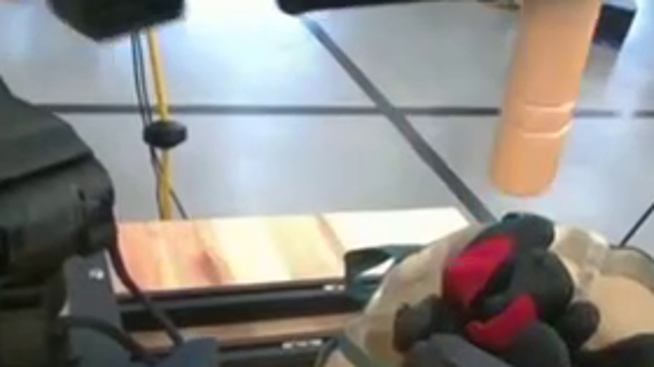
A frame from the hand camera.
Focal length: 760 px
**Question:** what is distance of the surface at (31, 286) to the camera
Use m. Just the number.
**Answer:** 0.401

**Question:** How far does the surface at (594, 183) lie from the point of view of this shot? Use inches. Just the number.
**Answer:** 112.2

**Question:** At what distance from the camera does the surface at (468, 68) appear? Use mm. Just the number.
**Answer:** 3625

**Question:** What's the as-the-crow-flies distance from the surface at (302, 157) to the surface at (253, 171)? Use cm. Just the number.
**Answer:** 21.3

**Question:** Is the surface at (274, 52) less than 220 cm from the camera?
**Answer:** No.

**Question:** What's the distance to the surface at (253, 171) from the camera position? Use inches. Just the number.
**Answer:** 97.2

